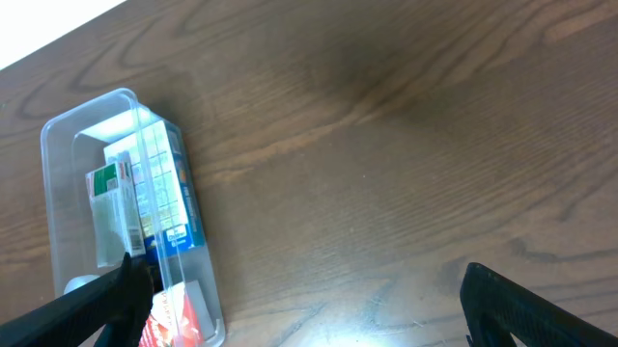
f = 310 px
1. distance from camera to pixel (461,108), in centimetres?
35.1 cm.
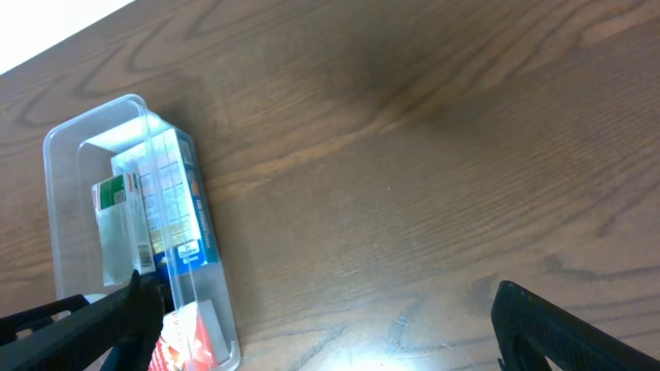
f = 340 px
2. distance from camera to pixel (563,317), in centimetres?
7.1 cm.
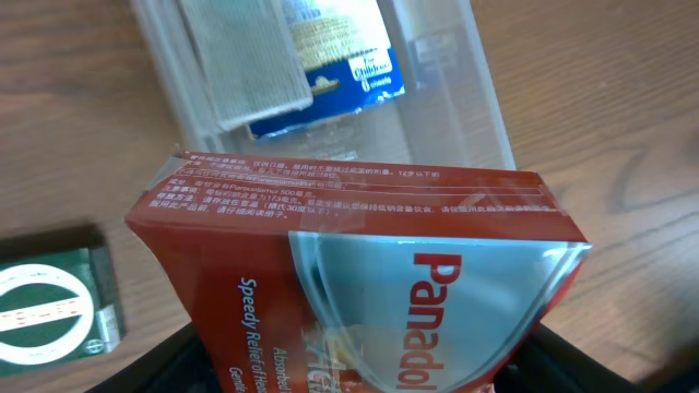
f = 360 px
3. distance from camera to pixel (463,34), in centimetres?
26.2 cm.
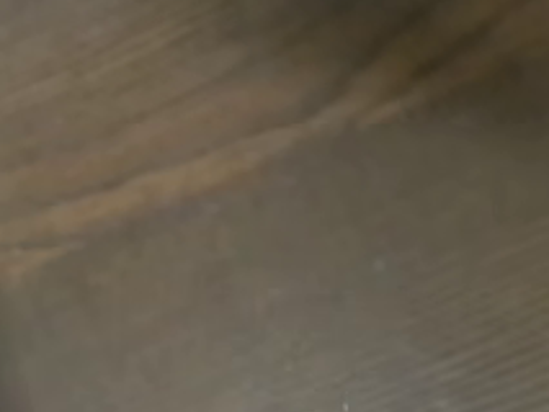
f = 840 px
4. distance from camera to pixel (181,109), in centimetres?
39.9 cm.
